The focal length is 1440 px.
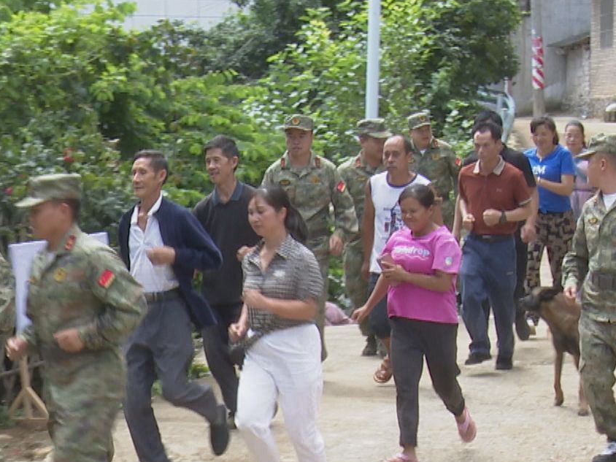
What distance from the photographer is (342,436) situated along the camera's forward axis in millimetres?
8443

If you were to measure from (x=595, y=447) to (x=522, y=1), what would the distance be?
27442 millimetres

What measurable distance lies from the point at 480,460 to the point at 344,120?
34.7ft

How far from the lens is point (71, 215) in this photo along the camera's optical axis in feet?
18.8

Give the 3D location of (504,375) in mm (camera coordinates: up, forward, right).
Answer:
(-1020, 10291, 1379)

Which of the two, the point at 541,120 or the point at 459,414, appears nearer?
the point at 459,414

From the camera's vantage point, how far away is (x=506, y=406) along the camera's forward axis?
9.25m

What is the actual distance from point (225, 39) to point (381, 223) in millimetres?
15609

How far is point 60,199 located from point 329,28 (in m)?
17.7

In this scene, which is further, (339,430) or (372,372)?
(372,372)

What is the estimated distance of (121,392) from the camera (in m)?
5.78

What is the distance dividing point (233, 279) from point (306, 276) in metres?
1.63

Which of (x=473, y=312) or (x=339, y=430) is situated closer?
(x=339, y=430)

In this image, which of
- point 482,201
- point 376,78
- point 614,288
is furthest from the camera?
point 376,78

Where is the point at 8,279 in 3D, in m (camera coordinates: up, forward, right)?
(-0.20, 5.98, -1.26)

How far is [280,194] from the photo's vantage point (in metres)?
6.55

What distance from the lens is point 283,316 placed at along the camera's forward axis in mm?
6413

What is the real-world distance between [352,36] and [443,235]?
12553mm

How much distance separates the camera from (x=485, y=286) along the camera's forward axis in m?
10.2

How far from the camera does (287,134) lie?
9.51m

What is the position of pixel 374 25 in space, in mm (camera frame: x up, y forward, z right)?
(2313, 16448, 745)

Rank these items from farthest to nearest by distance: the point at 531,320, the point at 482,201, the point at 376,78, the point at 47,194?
the point at 376,78 → the point at 531,320 → the point at 482,201 → the point at 47,194

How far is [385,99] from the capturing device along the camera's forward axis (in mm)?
18858
